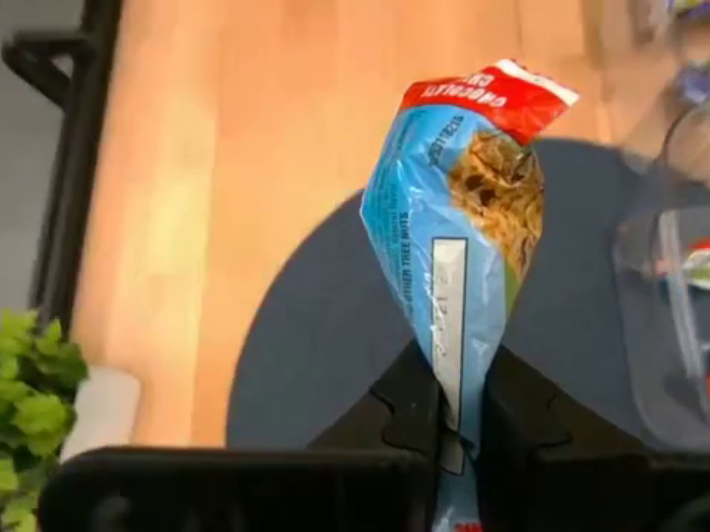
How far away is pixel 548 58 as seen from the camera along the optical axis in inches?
13.59

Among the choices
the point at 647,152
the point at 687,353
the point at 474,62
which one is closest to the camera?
the point at 687,353

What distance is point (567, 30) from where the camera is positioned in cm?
34.9

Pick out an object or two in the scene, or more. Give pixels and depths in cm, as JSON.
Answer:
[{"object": "blue granola bar", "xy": [462, 207], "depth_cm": 8.0}]

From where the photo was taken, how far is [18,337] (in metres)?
0.222

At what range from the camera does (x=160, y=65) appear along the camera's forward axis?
406mm

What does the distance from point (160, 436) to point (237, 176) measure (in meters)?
0.188

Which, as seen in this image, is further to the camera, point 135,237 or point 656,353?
point 135,237

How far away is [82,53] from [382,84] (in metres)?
0.246

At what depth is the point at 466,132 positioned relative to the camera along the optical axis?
0.273 ft

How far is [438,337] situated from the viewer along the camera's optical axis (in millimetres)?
79

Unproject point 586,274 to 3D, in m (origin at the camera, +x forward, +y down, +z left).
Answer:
(0.293, 0.005, -0.147)

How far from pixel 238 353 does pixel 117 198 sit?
0.161m

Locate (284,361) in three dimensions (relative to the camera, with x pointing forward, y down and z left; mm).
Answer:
(312, 62, 45)

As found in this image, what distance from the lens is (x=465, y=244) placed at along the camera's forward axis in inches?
3.09

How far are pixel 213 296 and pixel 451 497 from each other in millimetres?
284

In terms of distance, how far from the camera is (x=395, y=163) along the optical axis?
0.280ft

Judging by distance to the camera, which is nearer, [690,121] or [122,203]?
[690,121]
